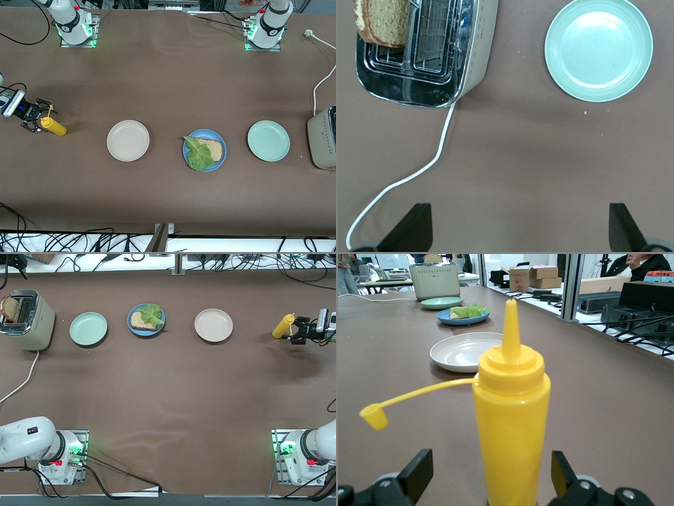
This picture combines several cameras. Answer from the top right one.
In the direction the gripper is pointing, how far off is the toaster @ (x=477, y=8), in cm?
24.8 centimetres or so.
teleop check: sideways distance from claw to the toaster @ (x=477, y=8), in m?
0.075 metres left, approximately.
